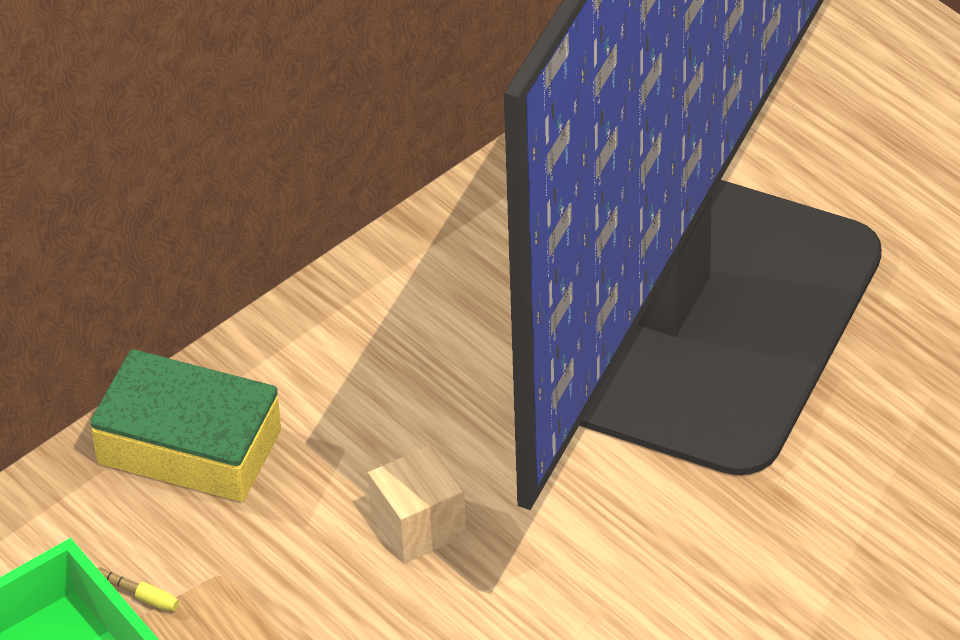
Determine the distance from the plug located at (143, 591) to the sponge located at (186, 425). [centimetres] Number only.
11
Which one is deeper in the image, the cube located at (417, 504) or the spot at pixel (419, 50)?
spot at pixel (419, 50)
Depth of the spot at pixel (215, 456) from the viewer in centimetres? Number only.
233
